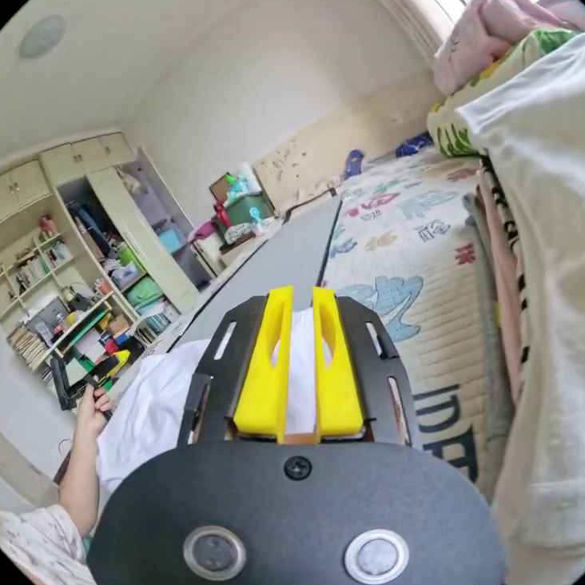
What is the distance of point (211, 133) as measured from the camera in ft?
10.55

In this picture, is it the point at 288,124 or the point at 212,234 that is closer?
the point at 288,124

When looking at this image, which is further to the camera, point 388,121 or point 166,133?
point 166,133

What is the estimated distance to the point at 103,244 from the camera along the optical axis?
3.10 metres

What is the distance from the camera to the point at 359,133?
2639 mm

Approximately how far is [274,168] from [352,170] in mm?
1255

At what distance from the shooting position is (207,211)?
3953 mm

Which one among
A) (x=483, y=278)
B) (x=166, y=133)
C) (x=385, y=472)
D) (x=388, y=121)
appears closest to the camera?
(x=385, y=472)

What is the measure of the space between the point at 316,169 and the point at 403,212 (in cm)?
275.8

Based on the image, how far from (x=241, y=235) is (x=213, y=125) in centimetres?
209.3

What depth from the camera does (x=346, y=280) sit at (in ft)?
1.87

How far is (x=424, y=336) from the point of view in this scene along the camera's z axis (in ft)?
1.00

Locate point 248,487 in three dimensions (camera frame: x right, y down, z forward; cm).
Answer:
(-1.1, 4.4, 4.0)

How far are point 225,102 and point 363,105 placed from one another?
2190 mm

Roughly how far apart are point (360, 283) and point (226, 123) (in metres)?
3.98

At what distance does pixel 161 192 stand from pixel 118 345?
306.4 cm

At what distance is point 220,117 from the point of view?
3.04m

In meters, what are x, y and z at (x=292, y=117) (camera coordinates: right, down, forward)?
(-0.019, -2.620, 2.828)

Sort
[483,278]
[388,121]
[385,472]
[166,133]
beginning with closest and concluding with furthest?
[385,472], [483,278], [388,121], [166,133]

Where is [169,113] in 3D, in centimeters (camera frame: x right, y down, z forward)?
(-233.9, -334.6, 312.5)

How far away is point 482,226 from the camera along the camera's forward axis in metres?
0.34

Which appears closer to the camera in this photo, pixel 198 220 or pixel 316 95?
pixel 316 95

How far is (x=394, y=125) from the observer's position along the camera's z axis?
2.41 metres
